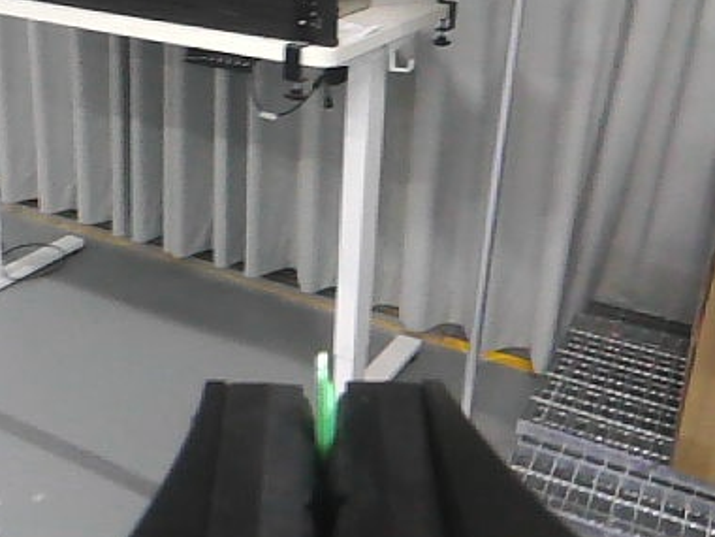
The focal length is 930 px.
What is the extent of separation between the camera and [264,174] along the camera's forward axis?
2.285 metres

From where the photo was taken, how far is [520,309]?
212.0 cm

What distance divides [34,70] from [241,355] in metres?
1.068

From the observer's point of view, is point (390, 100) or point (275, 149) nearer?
point (390, 100)

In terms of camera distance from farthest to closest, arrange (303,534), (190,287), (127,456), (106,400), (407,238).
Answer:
(190,287)
(407,238)
(106,400)
(127,456)
(303,534)

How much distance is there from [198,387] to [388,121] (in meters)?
0.721

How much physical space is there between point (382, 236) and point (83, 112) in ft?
3.042

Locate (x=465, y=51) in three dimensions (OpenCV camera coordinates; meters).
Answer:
(0.231, -0.461, 1.964)

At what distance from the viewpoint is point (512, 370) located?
2127 millimetres

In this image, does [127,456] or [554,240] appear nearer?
[127,456]

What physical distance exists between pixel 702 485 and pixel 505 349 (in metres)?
0.719

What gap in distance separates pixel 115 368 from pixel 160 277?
42.4 centimetres

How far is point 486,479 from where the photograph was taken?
0.308ft

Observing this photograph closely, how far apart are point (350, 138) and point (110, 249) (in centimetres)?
113.4

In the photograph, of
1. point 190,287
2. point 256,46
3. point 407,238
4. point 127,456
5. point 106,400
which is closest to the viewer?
point 256,46

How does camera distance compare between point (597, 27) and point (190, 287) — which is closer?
point (597, 27)

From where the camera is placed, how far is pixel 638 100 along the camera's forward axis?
1887 mm

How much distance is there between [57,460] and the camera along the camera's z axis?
1756mm

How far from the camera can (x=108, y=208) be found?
2625 mm

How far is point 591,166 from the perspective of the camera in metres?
1.960

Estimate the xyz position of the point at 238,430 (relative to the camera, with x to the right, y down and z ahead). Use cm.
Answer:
(-1.3, 1.8, 10.4)

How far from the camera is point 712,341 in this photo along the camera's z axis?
1409mm

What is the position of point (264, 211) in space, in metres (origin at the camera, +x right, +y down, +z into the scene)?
(-0.234, -0.142, 2.329)
